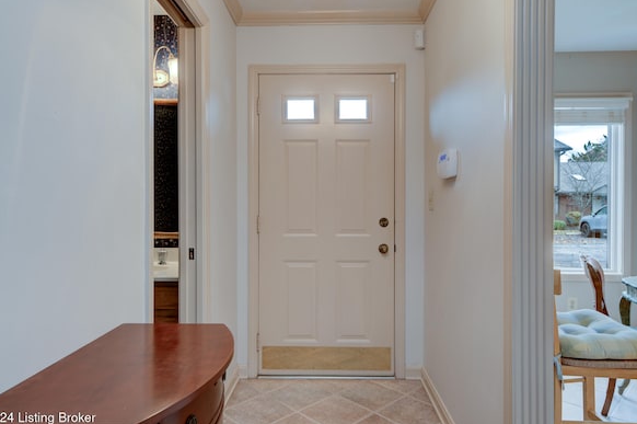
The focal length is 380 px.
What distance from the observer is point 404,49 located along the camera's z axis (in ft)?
8.78

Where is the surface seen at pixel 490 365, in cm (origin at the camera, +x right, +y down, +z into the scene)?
(70, 62, 153)

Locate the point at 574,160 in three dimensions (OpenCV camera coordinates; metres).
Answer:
(2.41, -0.49, 3.50)

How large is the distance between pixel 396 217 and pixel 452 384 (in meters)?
1.11

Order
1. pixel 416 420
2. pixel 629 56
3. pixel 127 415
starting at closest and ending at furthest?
1. pixel 127 415
2. pixel 416 420
3. pixel 629 56

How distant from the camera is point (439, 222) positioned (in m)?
2.29

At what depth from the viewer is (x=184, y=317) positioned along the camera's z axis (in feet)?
6.52

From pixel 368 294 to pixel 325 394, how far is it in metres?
0.72

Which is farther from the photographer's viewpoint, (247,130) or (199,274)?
(247,130)

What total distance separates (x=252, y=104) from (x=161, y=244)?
115 cm

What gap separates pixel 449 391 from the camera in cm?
209

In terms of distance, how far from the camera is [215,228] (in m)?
2.19

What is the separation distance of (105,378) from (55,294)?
10.7 inches

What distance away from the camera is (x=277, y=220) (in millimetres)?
2735

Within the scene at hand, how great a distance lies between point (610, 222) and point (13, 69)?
4279 millimetres

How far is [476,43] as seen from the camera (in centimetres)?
167

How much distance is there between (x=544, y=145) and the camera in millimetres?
1289

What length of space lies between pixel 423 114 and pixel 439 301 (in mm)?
1295

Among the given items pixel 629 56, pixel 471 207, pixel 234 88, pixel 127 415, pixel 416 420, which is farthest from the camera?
pixel 629 56

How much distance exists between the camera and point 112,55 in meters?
1.13

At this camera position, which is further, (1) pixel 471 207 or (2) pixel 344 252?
(2) pixel 344 252

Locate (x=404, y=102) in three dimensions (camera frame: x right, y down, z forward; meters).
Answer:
(0.61, -0.78, 2.66)

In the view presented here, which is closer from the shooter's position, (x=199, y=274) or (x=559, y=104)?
(x=199, y=274)
